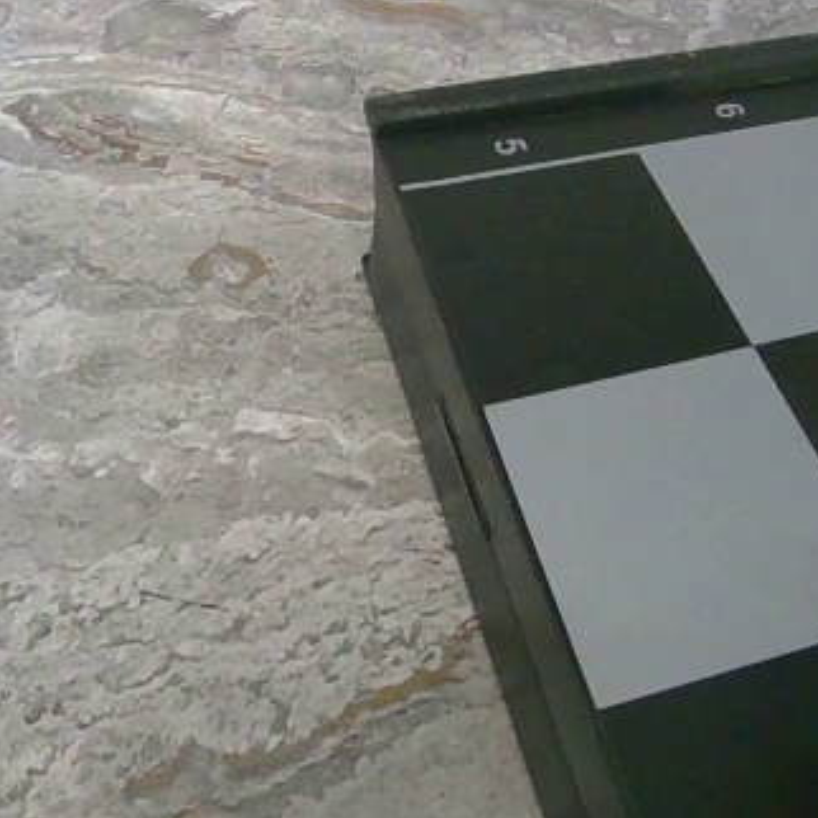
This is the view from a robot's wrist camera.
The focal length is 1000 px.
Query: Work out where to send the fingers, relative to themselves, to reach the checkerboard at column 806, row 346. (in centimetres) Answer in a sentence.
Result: Seen from the gripper's frame, the fingertips reach the checkerboard at column 806, row 346 by moving 5.5 cm to the right, 0.7 cm up and 5.3 cm forward.
